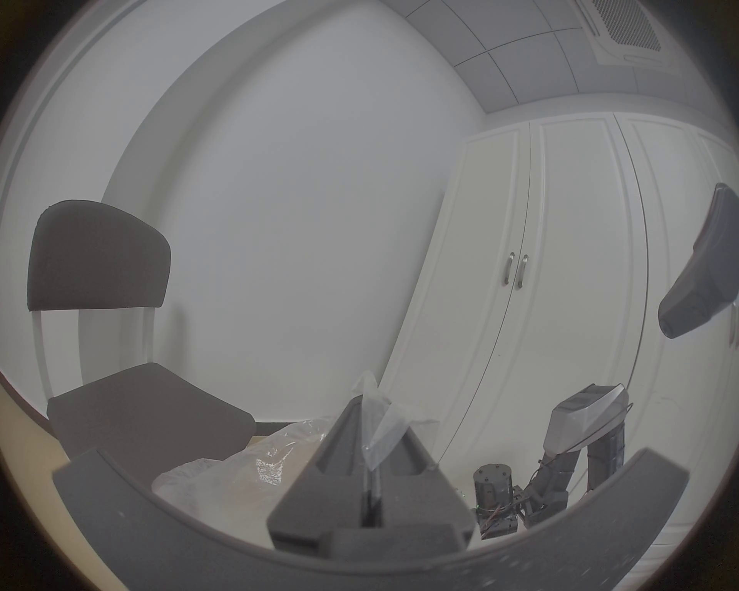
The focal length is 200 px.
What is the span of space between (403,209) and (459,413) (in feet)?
3.094

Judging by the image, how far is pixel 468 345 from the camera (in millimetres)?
603

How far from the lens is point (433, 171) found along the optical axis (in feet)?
3.439

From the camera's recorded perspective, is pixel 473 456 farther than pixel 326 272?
No

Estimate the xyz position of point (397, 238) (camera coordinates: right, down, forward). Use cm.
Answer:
(14.5, -29.9, 100.2)

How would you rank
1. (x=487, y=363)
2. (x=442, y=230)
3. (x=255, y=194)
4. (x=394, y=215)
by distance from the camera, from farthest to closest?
(x=394, y=215) > (x=442, y=230) > (x=255, y=194) > (x=487, y=363)

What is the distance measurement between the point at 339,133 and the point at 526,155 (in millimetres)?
782

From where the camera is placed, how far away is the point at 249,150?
0.554 meters

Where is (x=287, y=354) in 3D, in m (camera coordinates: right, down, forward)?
(-0.351, 0.254, 0.803)

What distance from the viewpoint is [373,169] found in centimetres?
83.7

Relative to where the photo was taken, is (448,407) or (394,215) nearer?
(448,407)

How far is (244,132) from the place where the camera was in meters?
0.522

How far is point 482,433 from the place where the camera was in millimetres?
470

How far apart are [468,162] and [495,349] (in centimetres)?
86.1

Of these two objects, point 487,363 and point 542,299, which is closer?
point 542,299

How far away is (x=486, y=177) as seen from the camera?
69.4cm

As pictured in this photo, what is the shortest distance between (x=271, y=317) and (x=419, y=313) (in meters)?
0.596

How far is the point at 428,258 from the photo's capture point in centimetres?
83.5

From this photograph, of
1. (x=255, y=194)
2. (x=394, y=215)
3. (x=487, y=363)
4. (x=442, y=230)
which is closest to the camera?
(x=487, y=363)

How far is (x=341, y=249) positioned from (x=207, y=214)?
0.543m

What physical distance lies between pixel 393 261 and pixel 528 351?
733 mm

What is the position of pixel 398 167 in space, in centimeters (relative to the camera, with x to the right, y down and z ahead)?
(15.4, -65.9, 90.9)

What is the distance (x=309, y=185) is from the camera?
0.709 meters
